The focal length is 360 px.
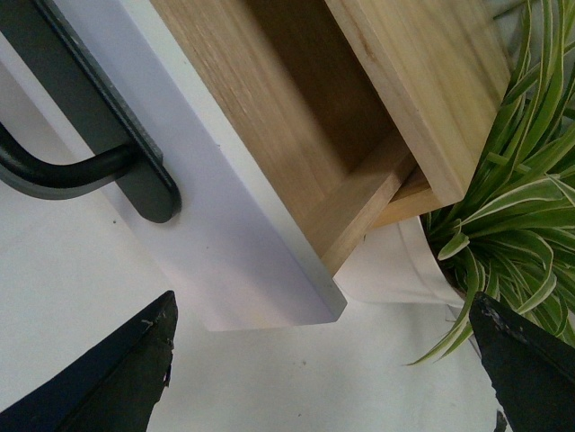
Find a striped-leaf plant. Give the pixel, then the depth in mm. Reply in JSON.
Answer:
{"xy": [512, 197], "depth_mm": 178}

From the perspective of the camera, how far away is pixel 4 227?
0.218 meters

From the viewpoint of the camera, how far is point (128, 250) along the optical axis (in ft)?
0.860

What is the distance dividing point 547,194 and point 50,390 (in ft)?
0.705

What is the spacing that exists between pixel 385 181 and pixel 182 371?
0.201 meters

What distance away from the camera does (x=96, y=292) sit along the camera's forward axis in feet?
0.789

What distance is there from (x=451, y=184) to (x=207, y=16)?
0.156m

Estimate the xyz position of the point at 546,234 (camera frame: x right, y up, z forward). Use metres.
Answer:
(0.178, -0.010, 0.244)

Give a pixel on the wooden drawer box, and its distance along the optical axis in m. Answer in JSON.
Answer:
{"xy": [296, 116], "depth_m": 0.224}

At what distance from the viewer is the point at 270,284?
113 millimetres

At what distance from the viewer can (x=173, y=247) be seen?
0.135 meters

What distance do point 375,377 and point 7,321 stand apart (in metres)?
0.346

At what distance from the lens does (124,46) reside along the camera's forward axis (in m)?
0.093

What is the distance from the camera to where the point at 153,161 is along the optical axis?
0.107m

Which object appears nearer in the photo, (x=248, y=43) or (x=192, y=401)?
(x=248, y=43)

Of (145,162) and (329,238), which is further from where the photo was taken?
(329,238)

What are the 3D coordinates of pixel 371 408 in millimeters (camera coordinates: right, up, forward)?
(90, -201, 381)

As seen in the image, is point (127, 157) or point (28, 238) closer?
point (127, 157)

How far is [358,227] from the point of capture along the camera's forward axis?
156 millimetres
